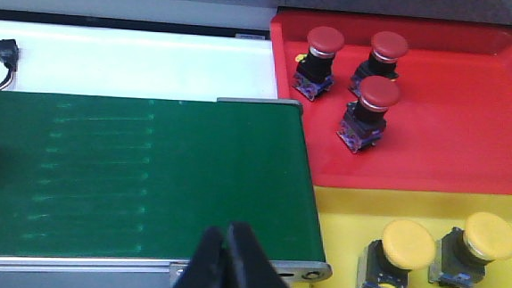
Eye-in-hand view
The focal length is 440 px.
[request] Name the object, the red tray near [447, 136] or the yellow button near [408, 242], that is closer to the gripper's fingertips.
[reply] yellow button
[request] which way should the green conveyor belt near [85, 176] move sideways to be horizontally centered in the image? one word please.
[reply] right
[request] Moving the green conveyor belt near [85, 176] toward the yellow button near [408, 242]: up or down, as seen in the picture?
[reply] down
